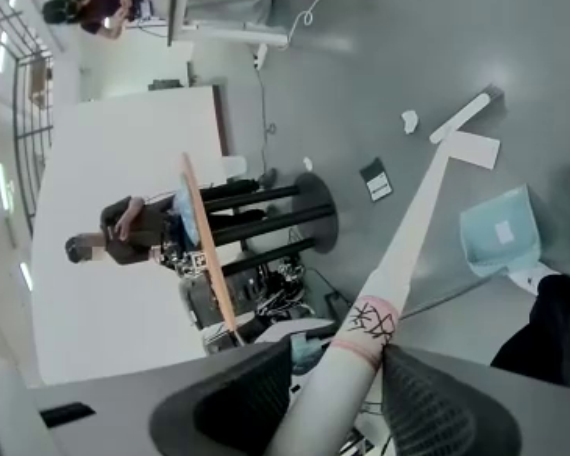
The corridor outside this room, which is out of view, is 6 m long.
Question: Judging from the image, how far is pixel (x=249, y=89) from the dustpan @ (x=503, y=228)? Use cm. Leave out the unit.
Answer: 235

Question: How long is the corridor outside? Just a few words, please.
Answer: 6 m long

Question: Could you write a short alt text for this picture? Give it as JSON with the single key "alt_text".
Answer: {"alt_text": "A gripper holds a white pole with pink bands and black writing above a grey floor, with a light blue dustpan nearby and a person in a cap standing by a round-based table."}

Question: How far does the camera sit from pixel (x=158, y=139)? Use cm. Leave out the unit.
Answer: 286

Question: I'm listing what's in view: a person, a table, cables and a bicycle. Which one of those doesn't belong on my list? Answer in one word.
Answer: Bicycle

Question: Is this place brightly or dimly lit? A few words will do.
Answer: Fairly brightly lit

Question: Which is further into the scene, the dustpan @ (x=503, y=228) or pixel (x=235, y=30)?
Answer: pixel (x=235, y=30)

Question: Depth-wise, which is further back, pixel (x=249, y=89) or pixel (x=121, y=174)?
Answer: pixel (x=121, y=174)

